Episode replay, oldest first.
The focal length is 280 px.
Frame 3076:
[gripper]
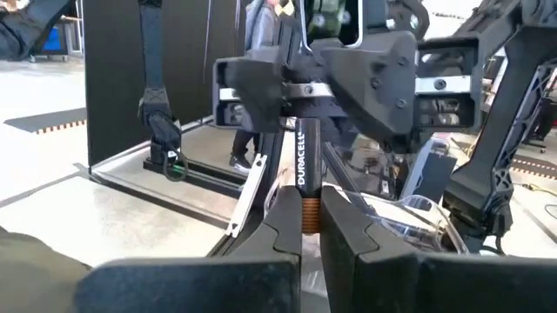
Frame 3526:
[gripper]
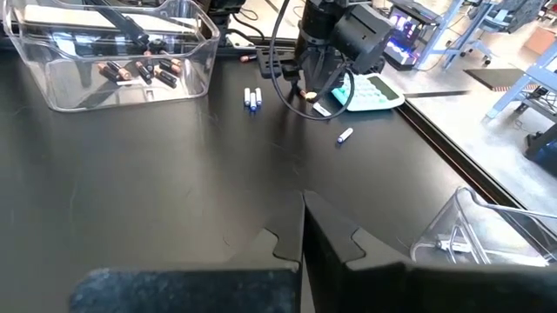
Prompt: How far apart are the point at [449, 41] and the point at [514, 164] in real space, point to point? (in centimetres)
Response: 192.2 cm

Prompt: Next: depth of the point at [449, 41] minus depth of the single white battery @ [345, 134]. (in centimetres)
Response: 297.4 cm

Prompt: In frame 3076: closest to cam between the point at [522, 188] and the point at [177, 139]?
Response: The point at [177, 139]

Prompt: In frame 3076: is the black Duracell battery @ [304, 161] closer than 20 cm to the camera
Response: Yes

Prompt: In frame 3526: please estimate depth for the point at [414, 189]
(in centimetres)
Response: 44.4 cm

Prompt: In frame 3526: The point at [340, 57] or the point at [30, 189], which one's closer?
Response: The point at [30, 189]

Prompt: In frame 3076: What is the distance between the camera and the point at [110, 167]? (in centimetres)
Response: 209.7 cm

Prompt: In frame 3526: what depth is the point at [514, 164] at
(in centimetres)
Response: 228.4 cm

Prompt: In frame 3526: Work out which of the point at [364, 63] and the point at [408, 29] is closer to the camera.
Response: The point at [364, 63]

